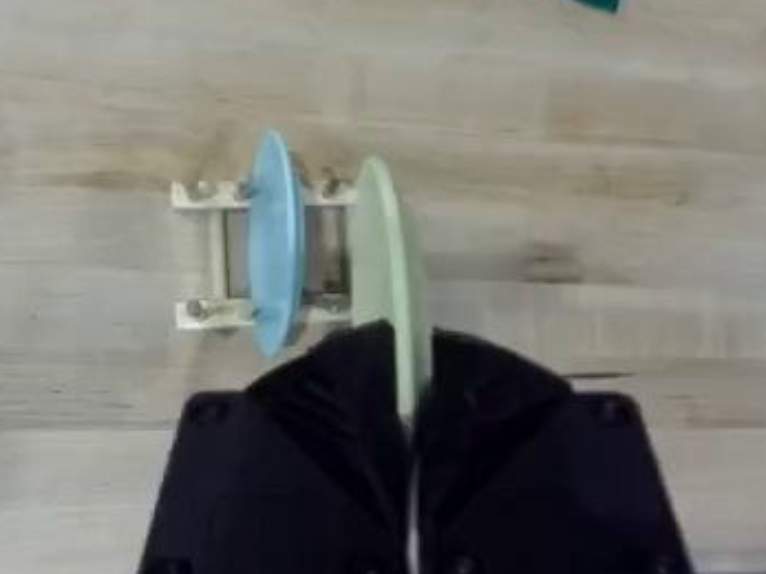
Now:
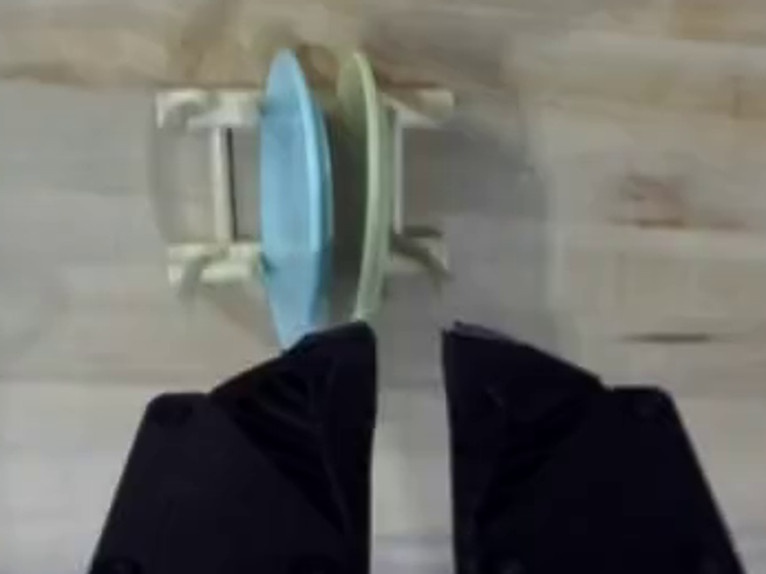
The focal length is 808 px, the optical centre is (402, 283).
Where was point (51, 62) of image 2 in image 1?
[92, 172]
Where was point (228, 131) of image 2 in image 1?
[224, 212]
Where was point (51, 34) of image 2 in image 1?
[94, 152]
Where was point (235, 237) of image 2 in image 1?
[228, 296]
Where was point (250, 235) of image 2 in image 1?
[240, 294]
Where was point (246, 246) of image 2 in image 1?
[239, 301]
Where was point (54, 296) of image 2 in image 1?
[82, 353]
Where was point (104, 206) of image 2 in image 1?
[127, 278]
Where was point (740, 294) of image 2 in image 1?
[639, 336]
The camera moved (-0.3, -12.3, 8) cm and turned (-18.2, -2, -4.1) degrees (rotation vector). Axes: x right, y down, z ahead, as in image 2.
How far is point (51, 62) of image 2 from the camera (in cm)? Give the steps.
Match in image 1: (92, 172)
Lens distortion: small
Without the rotation = (92, 172) rotated by (18.2, 2, 4.1) degrees = (112, -132)
Parallax in y = -132 − 62 = -194 px
Pixels from centre = -132 − 283 = -415 px
Depth = (focal length × move down − pixels from centre × move ahead) ÷ parallax = (808 × (-12.3) − (-415) × 8) ÷ (-194) = (-9938.4 − (-3320)) ÷ (-194) = -6618.4 ÷ (-194) = 34.1 cm
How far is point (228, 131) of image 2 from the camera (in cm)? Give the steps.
Match in image 1: (224, 212)
Lens distortion: small
Without the rotation = (224, 212) rotated by (18.2, 2, 4.1) degrees = (255, -75)
Parallax in y = -75 − 131 = -206 px
Pixels from centre = -75 − 283 = -358 px
Depth = (focal length × move down − pixels from centre × move ahead) ÷ parallax = (808 × (-12.3) − (-358) × 8) ÷ (-206) = (-9938.4 − (-2864)) ÷ (-206) = -7074.4 ÷ (-206) = 34.3 cm
